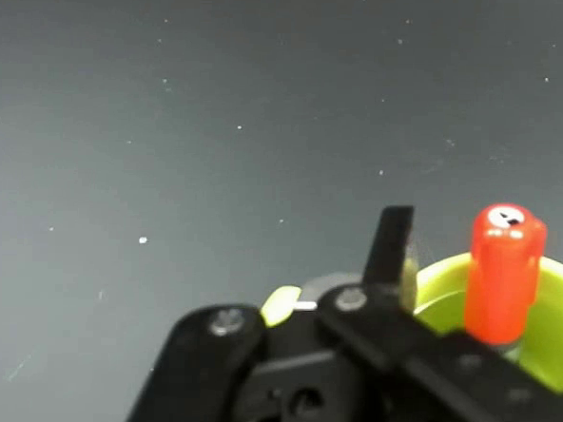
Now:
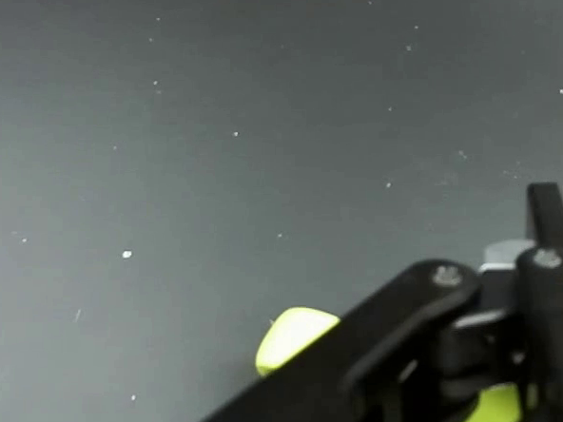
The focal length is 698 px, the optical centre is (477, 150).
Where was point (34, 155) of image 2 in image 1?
[55, 151]
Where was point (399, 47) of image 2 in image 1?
[391, 41]
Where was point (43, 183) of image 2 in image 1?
[63, 177]
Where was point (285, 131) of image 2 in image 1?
[284, 124]
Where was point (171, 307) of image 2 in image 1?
[182, 288]
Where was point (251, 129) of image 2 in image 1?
[252, 123]
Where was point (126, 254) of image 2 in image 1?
[139, 240]
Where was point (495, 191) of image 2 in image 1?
[482, 177]
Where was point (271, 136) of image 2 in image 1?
[271, 129]
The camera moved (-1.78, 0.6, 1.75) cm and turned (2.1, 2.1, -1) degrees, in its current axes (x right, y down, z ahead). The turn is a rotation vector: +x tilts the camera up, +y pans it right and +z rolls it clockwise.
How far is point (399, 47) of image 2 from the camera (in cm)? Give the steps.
Match in image 1: (391, 41)
Lens distortion: small
With the camera's turn undone = (391, 41) rotated by (-2.1, -2.1, 1) degrees = (367, 65)
Parallax in x = 367 - 399 = -32 px
Pixels from centre = 367 - 477 = -110 px
Depth = (focal length * move right - pixels from centre * move ahead) / parallax = (698 * (-1.78) - (-110) * 1.75) / (-32) = (-1242.44 - (-192.5)) / (-32) = -1049.94 / (-32) = 32.8 cm
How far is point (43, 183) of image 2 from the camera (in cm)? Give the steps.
Match in image 1: (63, 177)
Lens distortion: small
With the camera's turn undone = (63, 177) rotated by (-2.1, -2.1, 1) degrees = (26, 196)
Parallax in x = 26 - 43 = -17 px
Pixels from centre = 26 - 477 = -451 px
Depth = (focal length * move right - pixels from centre * move ahead) / parallax = (698 * (-1.78) - (-451) * 1.75) / (-17) = (-1242.44 - (-789.25)) / (-17) = -453.19 / (-17) = 26.7 cm
